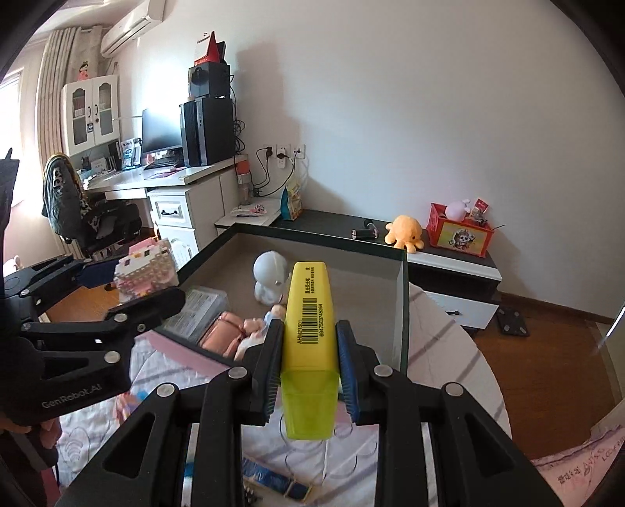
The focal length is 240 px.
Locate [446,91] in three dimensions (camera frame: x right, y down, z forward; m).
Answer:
(0.701, -0.889, 0.821)

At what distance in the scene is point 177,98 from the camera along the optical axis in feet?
3.493

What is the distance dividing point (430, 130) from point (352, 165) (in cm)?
47.5

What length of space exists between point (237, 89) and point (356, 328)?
4.878ft

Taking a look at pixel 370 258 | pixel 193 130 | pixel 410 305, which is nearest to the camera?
pixel 410 305

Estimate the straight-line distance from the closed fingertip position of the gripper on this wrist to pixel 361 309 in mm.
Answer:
193

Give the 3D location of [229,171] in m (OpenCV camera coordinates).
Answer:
(-0.433, -0.532, 1.208)

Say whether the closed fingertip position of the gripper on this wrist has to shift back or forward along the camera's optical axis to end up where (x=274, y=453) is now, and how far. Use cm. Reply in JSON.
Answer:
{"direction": "forward", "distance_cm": 3.2}

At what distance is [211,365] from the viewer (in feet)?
0.639

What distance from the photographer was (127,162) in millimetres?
1538

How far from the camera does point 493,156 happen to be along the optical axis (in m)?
0.903

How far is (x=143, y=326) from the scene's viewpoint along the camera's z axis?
0.332 ft

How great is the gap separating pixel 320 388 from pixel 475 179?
1394 millimetres

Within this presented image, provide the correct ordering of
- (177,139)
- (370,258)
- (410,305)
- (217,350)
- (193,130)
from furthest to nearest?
(177,139)
(193,130)
(370,258)
(410,305)
(217,350)

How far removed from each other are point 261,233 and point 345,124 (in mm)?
1025

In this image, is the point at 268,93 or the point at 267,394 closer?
the point at 267,394

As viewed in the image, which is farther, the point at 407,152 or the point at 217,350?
the point at 407,152

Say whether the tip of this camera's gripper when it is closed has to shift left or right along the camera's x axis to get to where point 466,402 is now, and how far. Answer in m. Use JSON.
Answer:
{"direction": "right", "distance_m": 0.048}

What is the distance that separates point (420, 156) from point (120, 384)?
4.422ft

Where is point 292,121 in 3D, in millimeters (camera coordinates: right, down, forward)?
(-85, -803, 1155)

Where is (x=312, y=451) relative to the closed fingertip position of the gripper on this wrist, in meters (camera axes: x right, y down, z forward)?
(0.002, 0.123, 0.034)

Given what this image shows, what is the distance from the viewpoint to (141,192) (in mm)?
1016

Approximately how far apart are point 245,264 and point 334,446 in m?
0.297

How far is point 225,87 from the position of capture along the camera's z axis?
99.4 centimetres

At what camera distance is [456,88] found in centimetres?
78.8

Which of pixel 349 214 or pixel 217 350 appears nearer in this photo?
pixel 217 350

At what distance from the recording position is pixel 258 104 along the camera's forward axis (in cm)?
113.9
